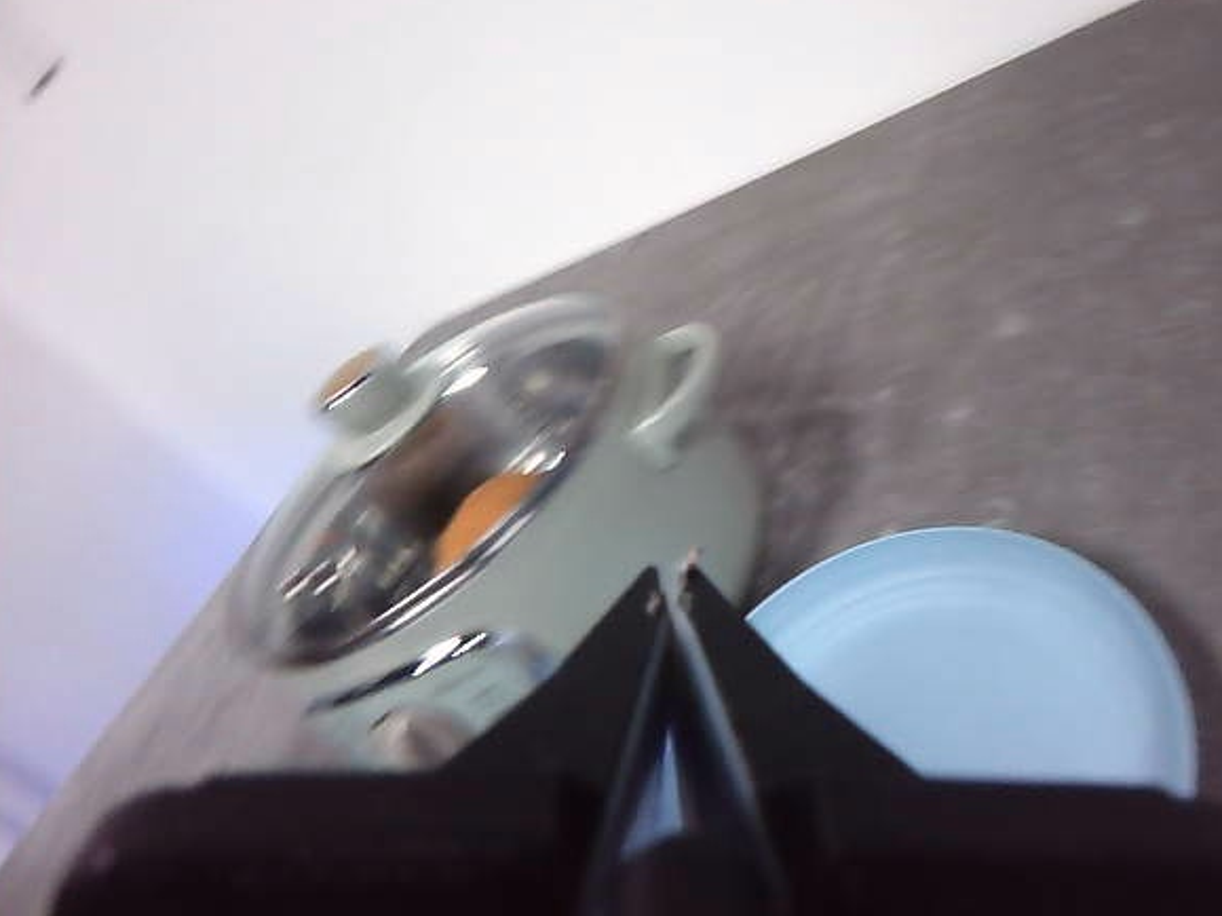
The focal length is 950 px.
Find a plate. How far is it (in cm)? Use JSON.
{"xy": [980, 651], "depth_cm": 36.6}
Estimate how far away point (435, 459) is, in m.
0.550
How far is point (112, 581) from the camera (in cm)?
139.2
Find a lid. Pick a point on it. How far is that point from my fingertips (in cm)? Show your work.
Where the fingertips would meet: pixel (670, 590), depth: about 13.4 cm
Lid: pixel (459, 431), depth: about 55.2 cm
Forward = object depth - fingertip depth = 55.2 - 13.4 = 41.8 cm
Right of the fingertips: about -12.3 cm
Down from the fingertips: about -1.1 cm
Straight-line distance = sqrt(forward^2 + right^2 + down^2) = sqrt(41.8^2 + (-12.3)^2 + (-1.1)^2) = 43.6 cm
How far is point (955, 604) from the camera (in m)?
0.387
